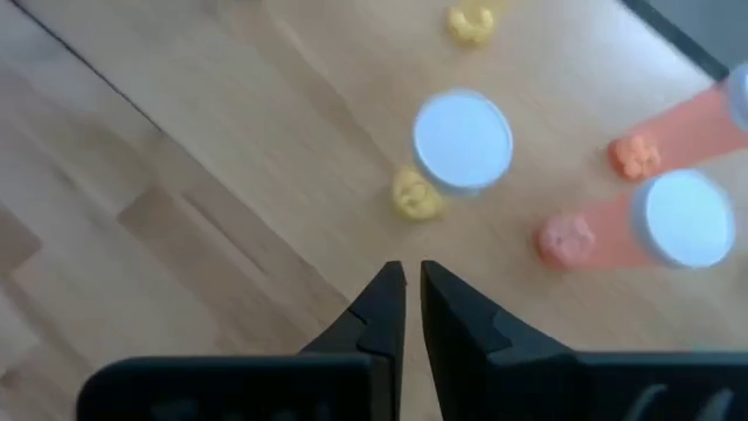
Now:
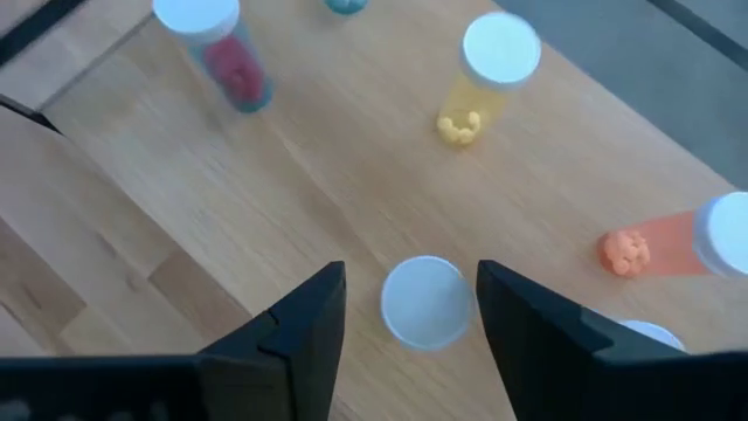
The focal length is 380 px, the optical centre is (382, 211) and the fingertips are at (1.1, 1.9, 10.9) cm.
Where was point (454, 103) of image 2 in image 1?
out of view
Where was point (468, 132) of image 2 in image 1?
[479, 28]
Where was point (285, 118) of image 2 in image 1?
[288, 9]
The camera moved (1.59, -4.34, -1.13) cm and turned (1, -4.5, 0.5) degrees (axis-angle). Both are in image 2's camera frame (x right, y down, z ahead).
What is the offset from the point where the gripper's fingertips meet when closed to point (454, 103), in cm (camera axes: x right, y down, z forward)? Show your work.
Match in image 1: out of view, so can't triangulate
Depth by eye ≈ 16.5 cm
Right of the camera = (x − centre x) × depth ÷ focal length = (454 − 382) × 16.5 ÷ 380 = 3.1 cm
Down from the camera = (y − centre y) × depth ÷ focal length = (103 − 211) × 16.5 ÷ 380 = -4.7 cm
Offset = (right, down, depth) − fingertips = (3.1, -4.7, 16.5) − (1.1, 1.9, 10.9) = (2.0, -6.6, 5.6) cm
Is that point where the fingertips would close? no
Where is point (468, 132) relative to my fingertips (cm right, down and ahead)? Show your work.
Match in image 1: (479, 28)
Lens distortion: small
Corrected for the turn = (479, 28) rotated by (-1, 4.5, -0.5) degrees = (509, 31)
Parallax in y = 31 − 132 = -101 px
Pixels from centre = 31 − 211 = -180 px
Depth = (focal length × move down − pixels from centre × move ahead) ÷ parallax = (380 × (-4.34) − (-180) × (-1.13)) ÷ (-101) = (-1649.2 − 203.4) ÷ (-101) = -1852.6 ÷ (-101) = 18.3 cm
Right of the camera = (x − centre x) × depth ÷ focal length = (468 − 382) × 18.3 ÷ 380 = 4.1 cm
Down from the camera = (y − centre y) × depth ÷ focal length = (132 − 211) × 18.3 ÷ 380 = -3.8 cm
Offset = (right, down, depth) − fingertips = (4.1, -3.8, 18.3) − (1.1, 1.9, 10.9) = (3.0, -5.7, 7.4) cm
Is that point where the fingertips would close? no
